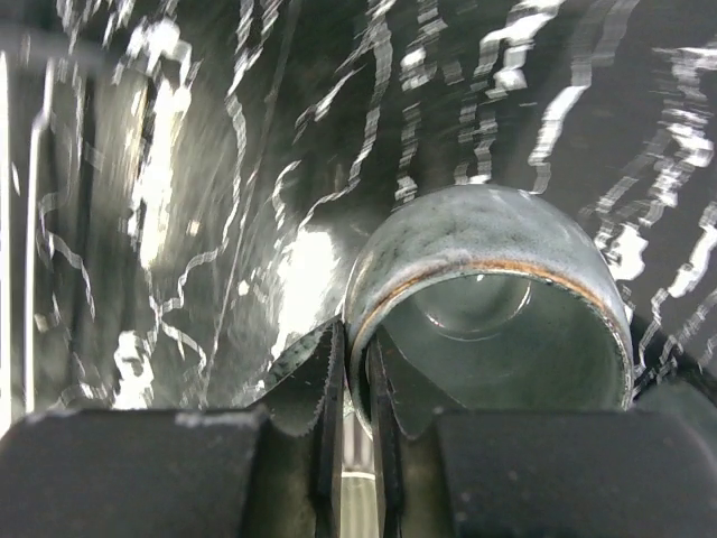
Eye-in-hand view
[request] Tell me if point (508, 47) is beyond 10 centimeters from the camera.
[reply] Yep
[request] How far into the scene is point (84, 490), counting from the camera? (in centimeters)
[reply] 3.1 centimeters
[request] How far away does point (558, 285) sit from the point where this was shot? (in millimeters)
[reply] 111 millimeters
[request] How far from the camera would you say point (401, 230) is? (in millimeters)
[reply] 132 millimeters
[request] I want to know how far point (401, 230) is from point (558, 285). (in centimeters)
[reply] 4.6 centimeters
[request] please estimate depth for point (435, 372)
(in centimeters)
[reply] 18.5 centimeters
